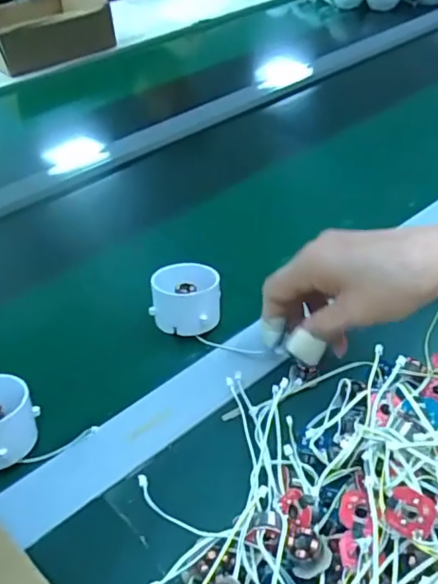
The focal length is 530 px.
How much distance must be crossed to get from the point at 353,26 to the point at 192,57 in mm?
329

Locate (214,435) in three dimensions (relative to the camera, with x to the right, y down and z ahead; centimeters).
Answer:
(-0.3, 8.9, 33.2)

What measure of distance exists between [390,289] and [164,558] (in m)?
0.184

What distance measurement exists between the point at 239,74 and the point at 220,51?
0.229 feet

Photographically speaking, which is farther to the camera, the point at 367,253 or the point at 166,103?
the point at 166,103

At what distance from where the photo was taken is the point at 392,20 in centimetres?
103.1

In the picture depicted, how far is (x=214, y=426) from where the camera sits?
33.5cm

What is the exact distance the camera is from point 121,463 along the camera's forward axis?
1.033ft

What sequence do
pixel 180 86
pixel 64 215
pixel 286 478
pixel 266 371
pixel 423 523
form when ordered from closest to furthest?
1. pixel 423 523
2. pixel 286 478
3. pixel 266 371
4. pixel 64 215
5. pixel 180 86

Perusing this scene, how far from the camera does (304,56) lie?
1246mm

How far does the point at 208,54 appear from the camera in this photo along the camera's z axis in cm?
112.5

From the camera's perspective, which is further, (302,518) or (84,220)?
(84,220)

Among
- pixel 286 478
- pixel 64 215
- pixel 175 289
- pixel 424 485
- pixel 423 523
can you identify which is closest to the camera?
pixel 423 523

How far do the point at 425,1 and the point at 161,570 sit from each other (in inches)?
43.50

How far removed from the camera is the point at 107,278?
72.5 centimetres

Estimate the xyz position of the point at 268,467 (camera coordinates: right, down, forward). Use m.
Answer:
(0.027, 0.095, 0.291)

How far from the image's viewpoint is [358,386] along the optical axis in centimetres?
34.0

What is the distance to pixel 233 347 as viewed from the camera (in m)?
0.374

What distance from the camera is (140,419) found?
0.337m

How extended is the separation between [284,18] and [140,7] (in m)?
0.327

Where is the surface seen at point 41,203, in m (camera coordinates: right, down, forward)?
(-0.206, -0.103, 0.617)

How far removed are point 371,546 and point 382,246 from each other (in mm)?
150
